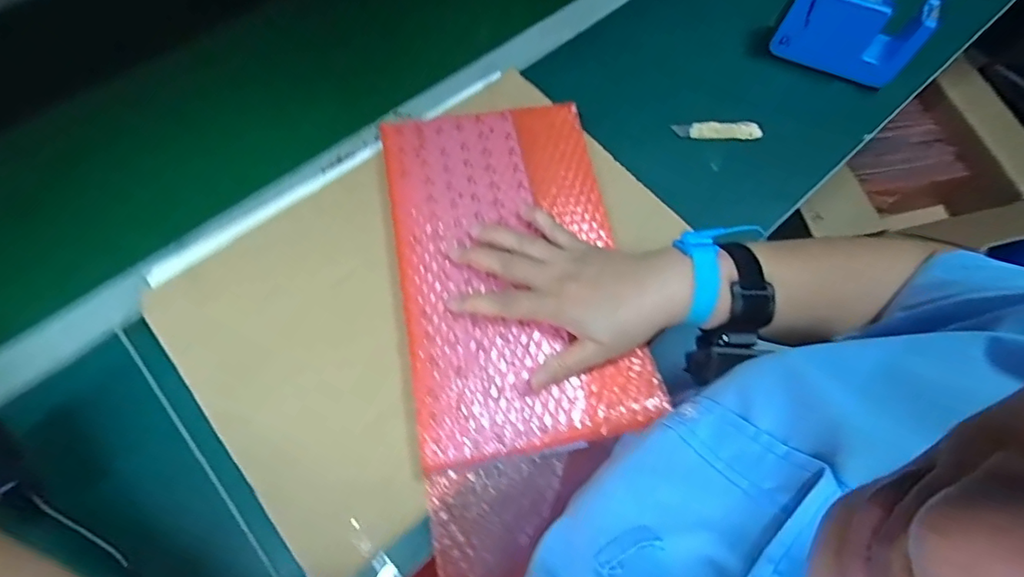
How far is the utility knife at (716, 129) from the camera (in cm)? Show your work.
Edge pixels: (672, 131), (762, 131)
Actual size parallel to the image plane ~ 9.1 cm
Apparent size = 762 - 672 = 90 px
Focal length ~ 520 px
Depth = focal length * actual size / apparent size = 520 * 9.1 / 90 = 52.6 cm
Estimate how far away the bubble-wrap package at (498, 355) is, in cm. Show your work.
Edge pixels: (500, 111), (544, 451)
Actual size parallel to the image plane ~ 28.8 cm
Apparent size = sqrt((544 - 500)**2 + (451 - 111)**2) = 343 px
Depth = focal length * actual size / apparent size = 520 * 28.8 / 343 = 43.7 cm
